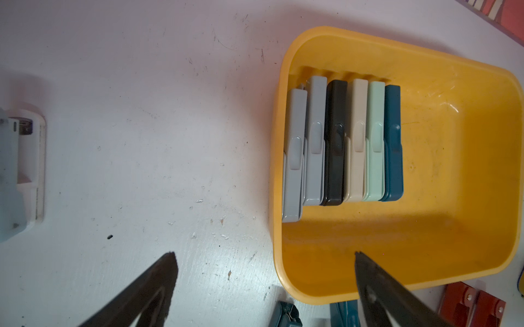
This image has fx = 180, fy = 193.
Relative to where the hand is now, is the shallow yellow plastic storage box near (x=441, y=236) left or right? Right.
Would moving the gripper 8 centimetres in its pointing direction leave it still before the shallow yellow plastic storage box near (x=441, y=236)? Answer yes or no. Yes.
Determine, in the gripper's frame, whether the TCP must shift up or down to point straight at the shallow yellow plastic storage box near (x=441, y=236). Down.
